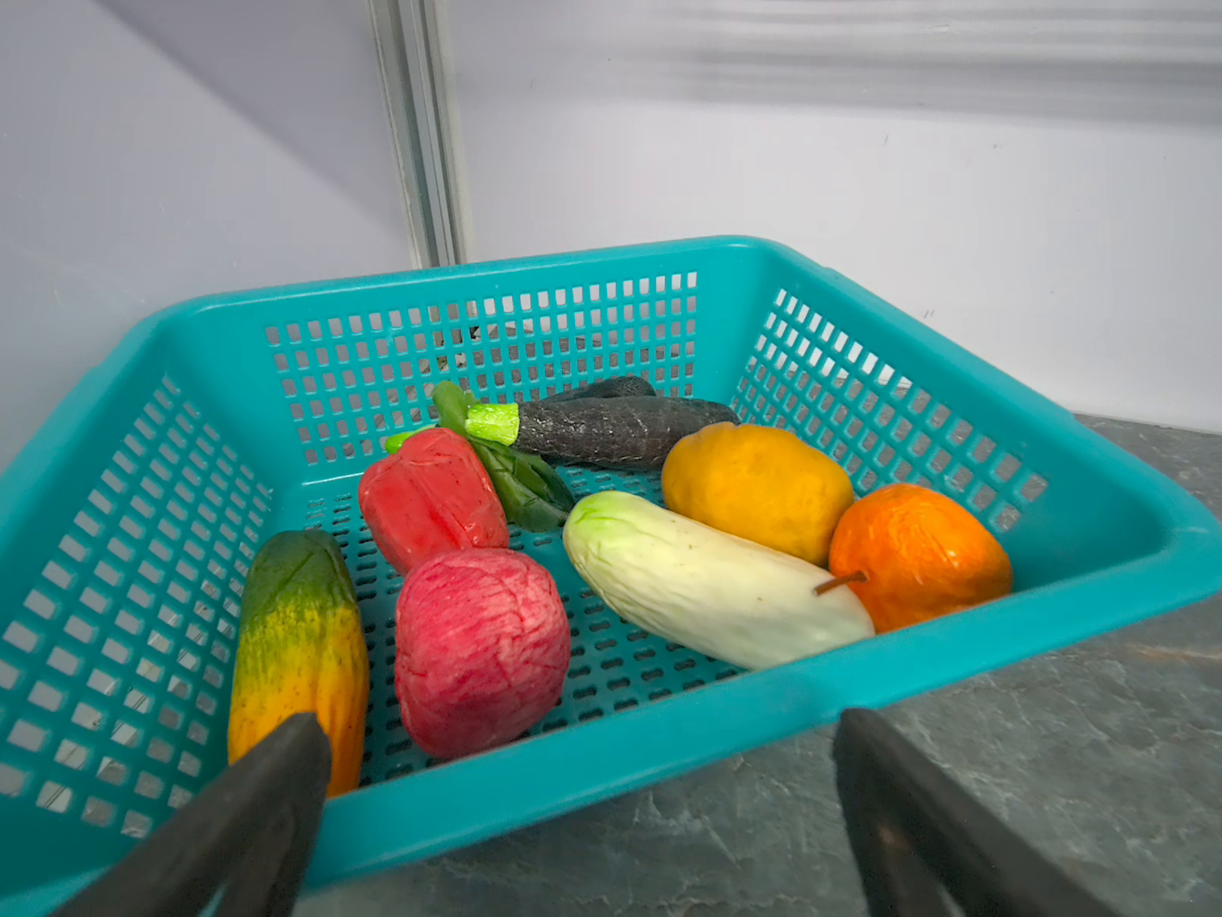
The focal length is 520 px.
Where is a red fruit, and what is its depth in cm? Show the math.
Pixel: (480, 613)
Edges: (396, 653), (569, 653)
Span in the image = 569 - 396 = 173 px
Real span ≈ 6.0 cm
Depth = focal length × real span / span in the image = 520 × 6.0 / 173 = 18.0 cm
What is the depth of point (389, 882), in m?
0.17
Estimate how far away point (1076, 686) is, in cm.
22.0
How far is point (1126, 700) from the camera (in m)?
0.21
